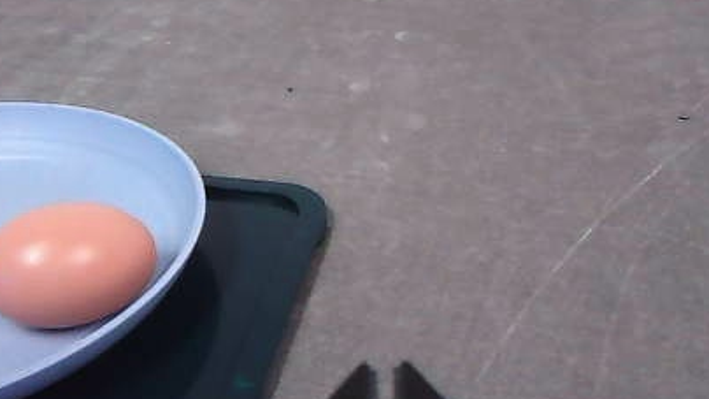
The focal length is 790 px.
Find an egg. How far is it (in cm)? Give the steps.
Position in the image: (64, 264)
Edge pixels: (64, 203), (64, 326)
Size in the image = 326 - 203 = 123 px
Physical size ≈ 4.3 cm
Depth = focal length · physical size / size in the image = 790 · 4.3 / 123 = 27.6 cm
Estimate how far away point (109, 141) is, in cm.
36.5
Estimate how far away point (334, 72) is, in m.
0.489
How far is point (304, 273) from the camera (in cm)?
31.8
